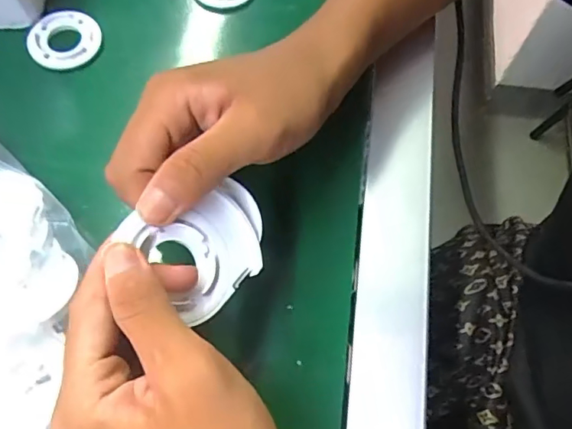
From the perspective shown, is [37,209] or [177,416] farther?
[37,209]

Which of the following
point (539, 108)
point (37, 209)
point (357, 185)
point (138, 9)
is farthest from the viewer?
point (539, 108)

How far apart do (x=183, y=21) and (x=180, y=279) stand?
0.219m

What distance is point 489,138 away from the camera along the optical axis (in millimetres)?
1367

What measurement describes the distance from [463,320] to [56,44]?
1.129 feet

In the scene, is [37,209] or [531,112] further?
[531,112]

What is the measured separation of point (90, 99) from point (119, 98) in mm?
21

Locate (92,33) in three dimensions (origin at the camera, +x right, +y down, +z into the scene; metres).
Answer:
(-0.120, -0.111, 0.332)

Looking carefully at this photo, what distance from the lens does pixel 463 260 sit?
0.437 meters

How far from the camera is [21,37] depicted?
34.0 cm

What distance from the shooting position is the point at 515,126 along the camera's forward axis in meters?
1.338

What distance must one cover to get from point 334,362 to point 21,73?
0.288 meters

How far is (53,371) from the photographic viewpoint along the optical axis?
0.244 metres

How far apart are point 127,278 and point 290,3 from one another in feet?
0.761

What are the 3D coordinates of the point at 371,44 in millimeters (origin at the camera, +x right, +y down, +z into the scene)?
(45, -88, 275)

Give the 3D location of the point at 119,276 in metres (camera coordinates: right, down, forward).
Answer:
(-0.061, 0.023, 0.191)

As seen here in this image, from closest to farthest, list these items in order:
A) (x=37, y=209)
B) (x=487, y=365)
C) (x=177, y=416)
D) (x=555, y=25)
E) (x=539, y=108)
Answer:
1. (x=177, y=416)
2. (x=37, y=209)
3. (x=487, y=365)
4. (x=555, y=25)
5. (x=539, y=108)

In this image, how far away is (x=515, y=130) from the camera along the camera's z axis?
1342 mm

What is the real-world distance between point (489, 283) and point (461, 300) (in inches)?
1.04

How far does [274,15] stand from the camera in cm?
34.3

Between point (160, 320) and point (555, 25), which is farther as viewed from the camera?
point (555, 25)

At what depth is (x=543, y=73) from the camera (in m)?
1.168

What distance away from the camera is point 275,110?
8.66 inches
